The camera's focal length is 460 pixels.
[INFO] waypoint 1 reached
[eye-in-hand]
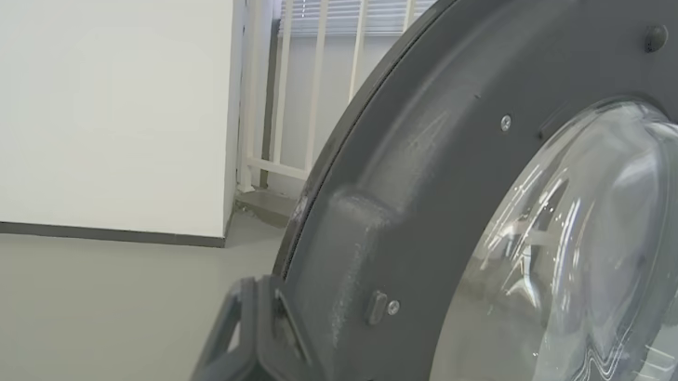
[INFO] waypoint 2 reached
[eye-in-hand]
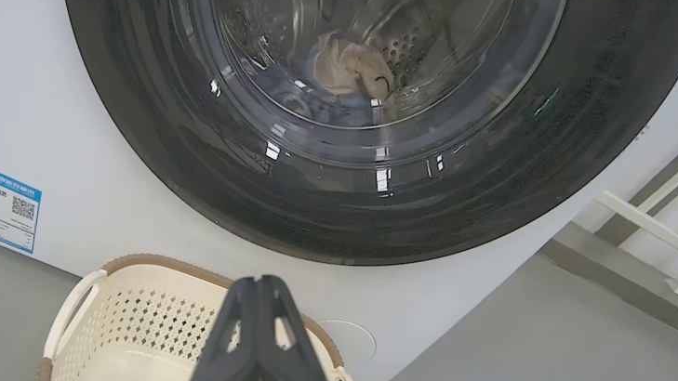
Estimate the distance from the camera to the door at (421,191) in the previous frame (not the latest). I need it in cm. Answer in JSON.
{"value_cm": 20.1}
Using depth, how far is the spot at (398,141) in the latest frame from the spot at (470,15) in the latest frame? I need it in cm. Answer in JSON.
{"value_cm": 12.3}
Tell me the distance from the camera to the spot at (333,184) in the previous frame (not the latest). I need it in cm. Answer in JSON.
{"value_cm": 20.1}
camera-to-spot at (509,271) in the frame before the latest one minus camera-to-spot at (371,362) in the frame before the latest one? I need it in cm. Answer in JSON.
{"value_cm": 3.3}
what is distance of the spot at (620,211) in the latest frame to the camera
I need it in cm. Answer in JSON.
{"value_cm": 152.7}
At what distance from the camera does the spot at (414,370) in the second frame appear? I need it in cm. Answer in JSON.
{"value_cm": 75.0}
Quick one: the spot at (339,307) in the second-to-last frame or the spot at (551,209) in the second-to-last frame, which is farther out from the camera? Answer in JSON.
{"value": "spot at (551,209) in the second-to-last frame"}
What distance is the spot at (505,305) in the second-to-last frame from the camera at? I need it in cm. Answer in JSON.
{"value_cm": 24.2}
